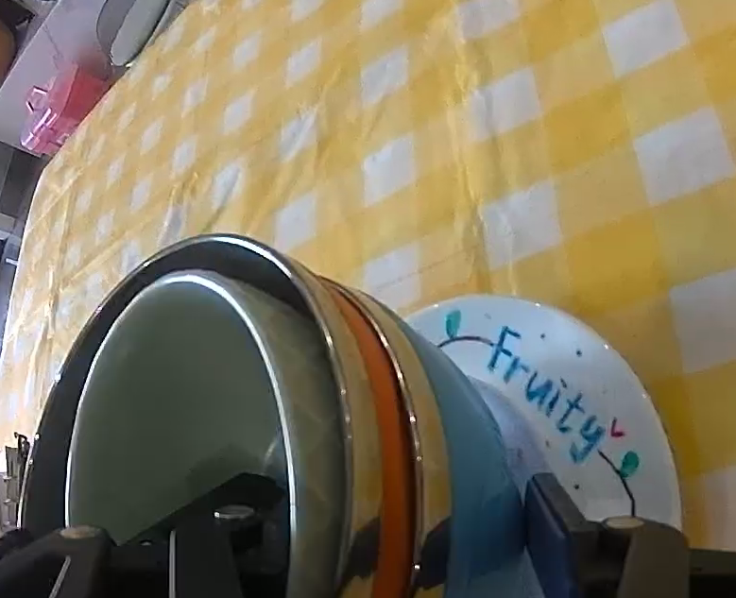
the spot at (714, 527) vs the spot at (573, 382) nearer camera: the spot at (714, 527)
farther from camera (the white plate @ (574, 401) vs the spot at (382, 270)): the spot at (382, 270)
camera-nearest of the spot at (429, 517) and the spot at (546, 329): the spot at (429, 517)
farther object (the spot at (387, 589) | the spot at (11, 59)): the spot at (11, 59)
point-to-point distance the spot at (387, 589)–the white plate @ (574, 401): 10.0 centimeters
